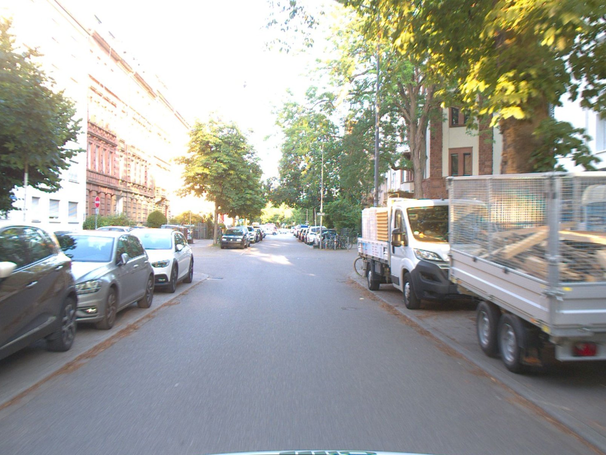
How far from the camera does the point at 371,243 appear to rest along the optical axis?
52.8ft

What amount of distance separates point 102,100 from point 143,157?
13.7 metres

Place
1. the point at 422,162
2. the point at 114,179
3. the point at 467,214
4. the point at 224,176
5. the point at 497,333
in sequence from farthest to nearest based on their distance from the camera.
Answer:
the point at 114,179
the point at 224,176
the point at 422,162
the point at 467,214
the point at 497,333

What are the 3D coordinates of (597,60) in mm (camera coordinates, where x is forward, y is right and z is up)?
(10140, 4856, 2619)

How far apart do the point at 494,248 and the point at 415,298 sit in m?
4.89

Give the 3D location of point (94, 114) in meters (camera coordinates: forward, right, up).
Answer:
(47.51, -16.32, 8.40)

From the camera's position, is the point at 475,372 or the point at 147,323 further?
the point at 147,323

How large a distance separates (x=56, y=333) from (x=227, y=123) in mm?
41722

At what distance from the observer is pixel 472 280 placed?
796 cm

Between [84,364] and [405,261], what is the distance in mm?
7339

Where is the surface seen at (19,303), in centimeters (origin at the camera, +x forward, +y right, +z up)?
(606, -282, -72)

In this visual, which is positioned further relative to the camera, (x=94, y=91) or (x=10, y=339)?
(x=94, y=91)

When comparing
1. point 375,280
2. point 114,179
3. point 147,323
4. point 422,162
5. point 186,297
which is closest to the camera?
point 147,323

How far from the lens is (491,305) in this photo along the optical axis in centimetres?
751

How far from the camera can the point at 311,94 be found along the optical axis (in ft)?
131

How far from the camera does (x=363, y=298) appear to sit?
14045mm

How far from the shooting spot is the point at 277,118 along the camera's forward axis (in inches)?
1528

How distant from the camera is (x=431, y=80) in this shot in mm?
15258

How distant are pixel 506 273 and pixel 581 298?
132 cm

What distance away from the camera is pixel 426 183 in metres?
52.1

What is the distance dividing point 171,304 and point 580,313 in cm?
885

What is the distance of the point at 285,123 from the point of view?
40.2 metres

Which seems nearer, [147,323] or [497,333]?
[497,333]
